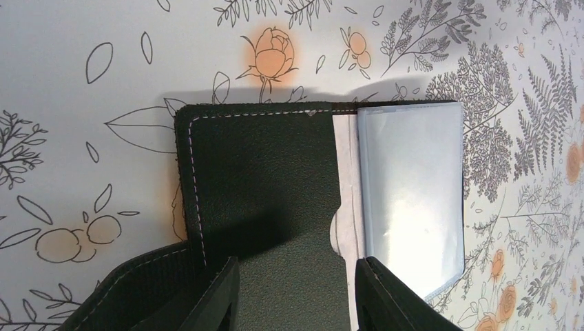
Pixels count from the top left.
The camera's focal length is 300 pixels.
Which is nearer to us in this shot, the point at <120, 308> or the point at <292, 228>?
The point at <120, 308> is closer.

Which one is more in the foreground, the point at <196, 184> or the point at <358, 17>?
Going with the point at <196, 184>.

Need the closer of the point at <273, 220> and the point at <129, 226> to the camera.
The closer one is the point at <129, 226>.

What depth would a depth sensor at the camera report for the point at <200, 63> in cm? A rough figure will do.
Close to 10 centimetres.

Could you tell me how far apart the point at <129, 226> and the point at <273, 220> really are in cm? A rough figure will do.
About 5 centimetres.

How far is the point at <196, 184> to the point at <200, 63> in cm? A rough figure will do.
Roughly 4 centimetres in a straight line.

